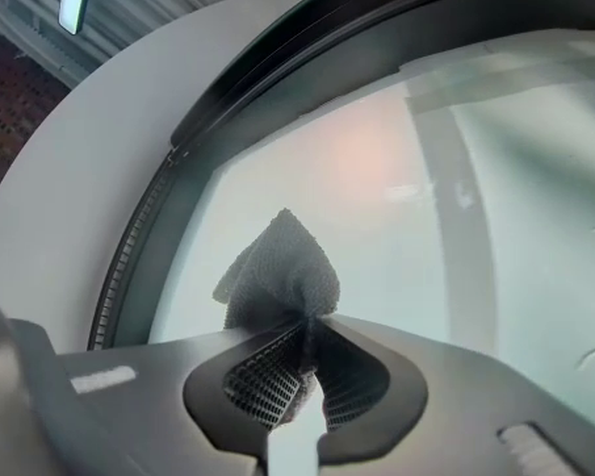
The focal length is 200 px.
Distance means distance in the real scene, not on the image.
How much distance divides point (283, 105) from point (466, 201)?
24.0 centimetres

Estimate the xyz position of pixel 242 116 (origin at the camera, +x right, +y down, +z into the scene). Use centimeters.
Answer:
(-8.2, -17.3, 25.2)

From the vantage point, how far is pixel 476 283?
0.070 meters

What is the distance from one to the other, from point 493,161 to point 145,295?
1.453 feet

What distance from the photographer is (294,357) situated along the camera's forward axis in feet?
0.315

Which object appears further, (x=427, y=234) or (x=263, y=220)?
(x=263, y=220)

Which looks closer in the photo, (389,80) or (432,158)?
(432,158)

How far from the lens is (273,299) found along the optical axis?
0.361 ft

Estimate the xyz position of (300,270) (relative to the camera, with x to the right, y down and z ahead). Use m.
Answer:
(0.001, 0.018, 0.109)

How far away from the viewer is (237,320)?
0.116 meters

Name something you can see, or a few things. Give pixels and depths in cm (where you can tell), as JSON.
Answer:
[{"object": "white wall", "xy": [96, 176]}, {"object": "window glass", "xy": [515, 242]}, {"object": "grey cloth", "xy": [280, 275], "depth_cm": 11.1}]

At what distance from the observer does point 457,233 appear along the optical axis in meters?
0.082

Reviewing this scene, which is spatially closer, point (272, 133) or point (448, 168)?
point (448, 168)

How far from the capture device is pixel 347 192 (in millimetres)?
141

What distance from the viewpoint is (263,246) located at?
0.378ft

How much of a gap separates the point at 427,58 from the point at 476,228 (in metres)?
0.188

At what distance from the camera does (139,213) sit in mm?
297
